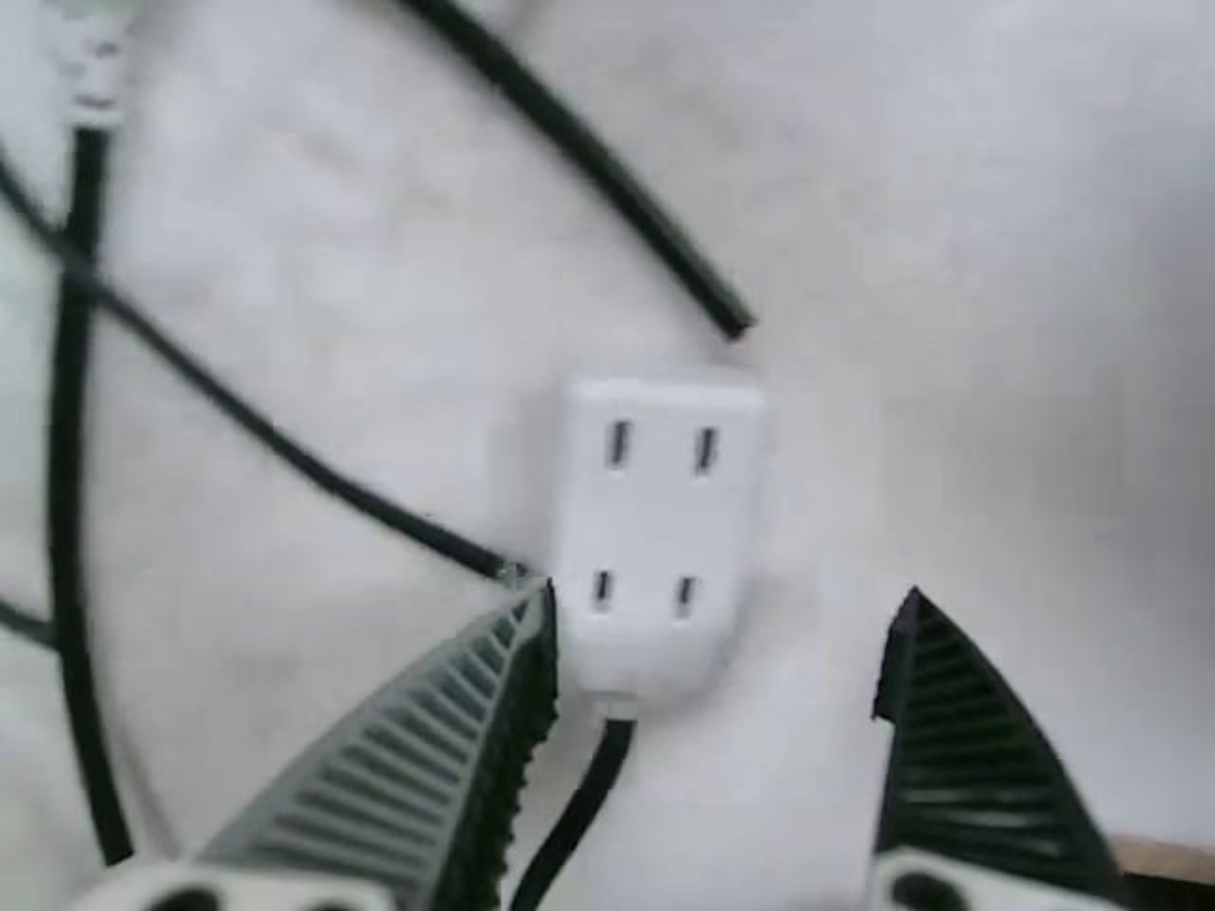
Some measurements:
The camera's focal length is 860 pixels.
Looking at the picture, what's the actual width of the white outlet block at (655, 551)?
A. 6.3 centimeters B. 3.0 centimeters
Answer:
B
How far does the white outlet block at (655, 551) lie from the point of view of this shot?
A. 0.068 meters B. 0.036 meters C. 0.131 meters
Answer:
C
